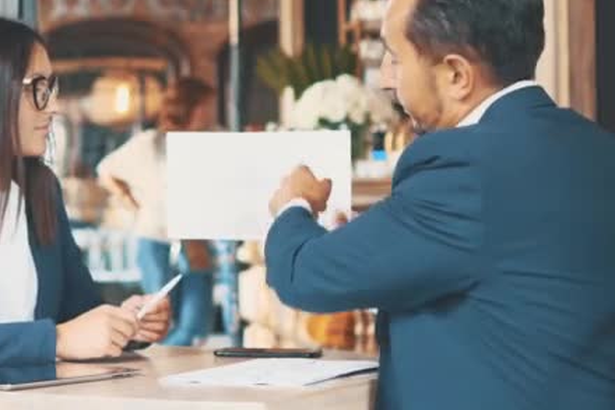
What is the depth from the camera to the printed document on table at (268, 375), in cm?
235.2
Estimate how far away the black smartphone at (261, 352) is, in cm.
268.9
